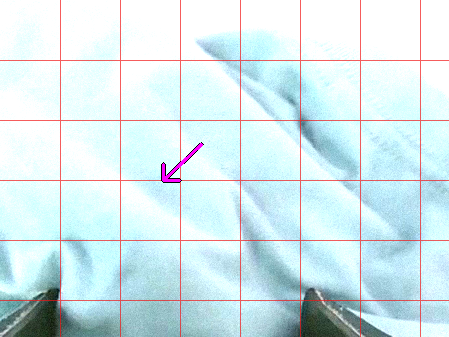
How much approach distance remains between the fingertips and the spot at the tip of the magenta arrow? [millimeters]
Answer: 30 mm
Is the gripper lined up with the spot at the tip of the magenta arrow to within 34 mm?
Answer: yes
